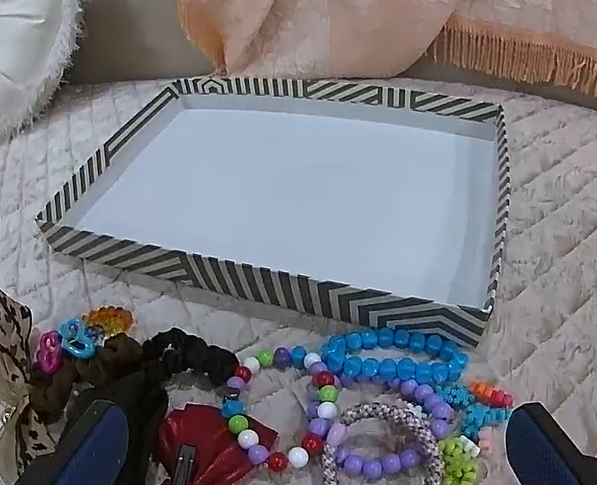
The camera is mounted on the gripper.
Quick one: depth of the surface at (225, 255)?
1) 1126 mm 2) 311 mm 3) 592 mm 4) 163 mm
2

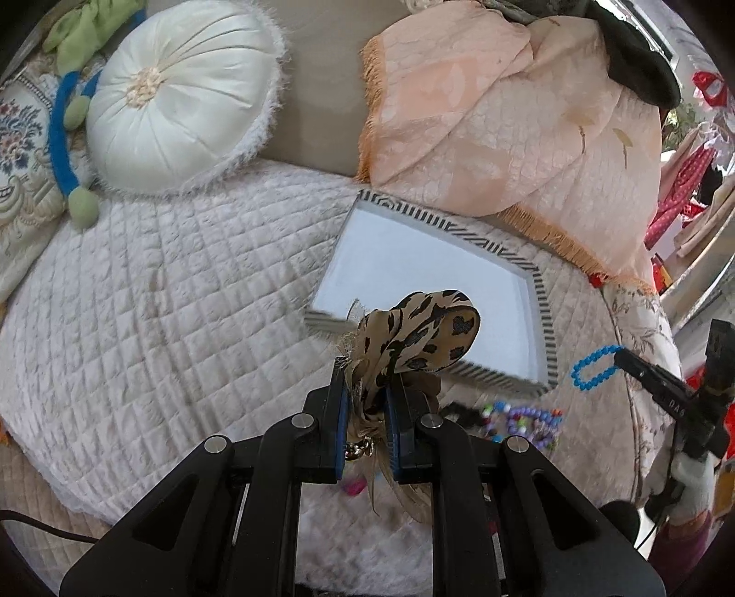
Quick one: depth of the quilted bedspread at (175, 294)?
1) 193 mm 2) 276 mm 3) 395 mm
2

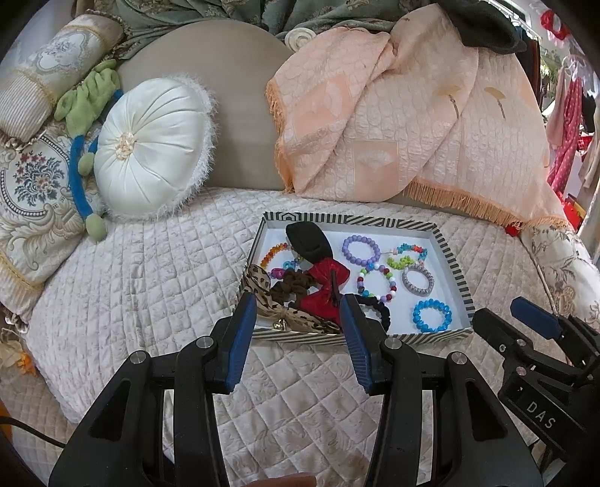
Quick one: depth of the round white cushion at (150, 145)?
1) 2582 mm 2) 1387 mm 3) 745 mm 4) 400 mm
4

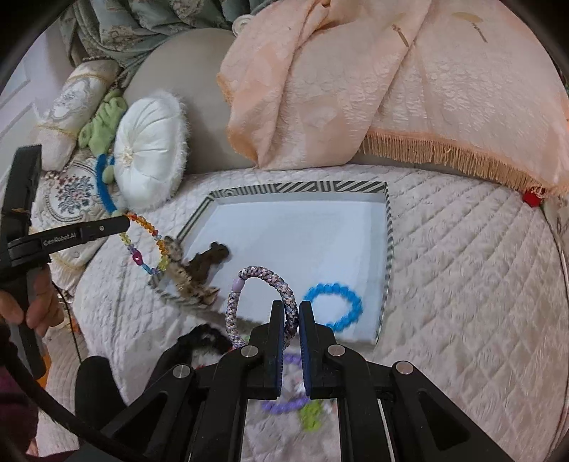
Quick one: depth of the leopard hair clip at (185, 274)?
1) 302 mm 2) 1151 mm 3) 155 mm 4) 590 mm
1

